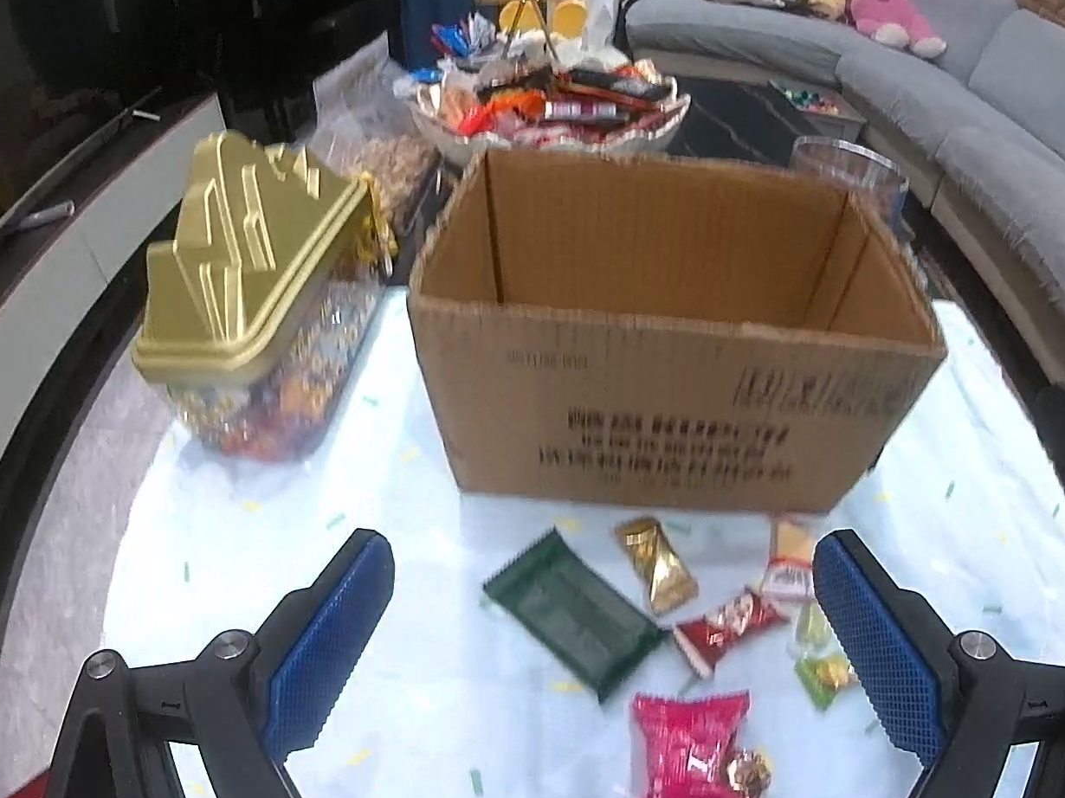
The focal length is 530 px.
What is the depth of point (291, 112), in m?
1.658
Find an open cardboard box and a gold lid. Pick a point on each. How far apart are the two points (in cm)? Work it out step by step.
Open cardboard box: pixel (680, 351), depth ~ 20.5 cm
Gold lid: pixel (255, 282), depth ~ 25.9 cm
Offset across the image ~ 23.7 cm
Depth offset = 25.9 - 20.5 = 5.4 cm
Distance = sqrt(offset across the image**2 + depth offset**2) = sqrt(23.7**2 + 5.4**2) = 24.3 cm
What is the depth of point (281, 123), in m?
1.613
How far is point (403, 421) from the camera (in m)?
0.345
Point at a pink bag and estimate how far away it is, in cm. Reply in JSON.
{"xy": [688, 758], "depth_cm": 19.6}
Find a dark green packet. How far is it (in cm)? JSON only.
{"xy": [571, 611], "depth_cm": 25.9}
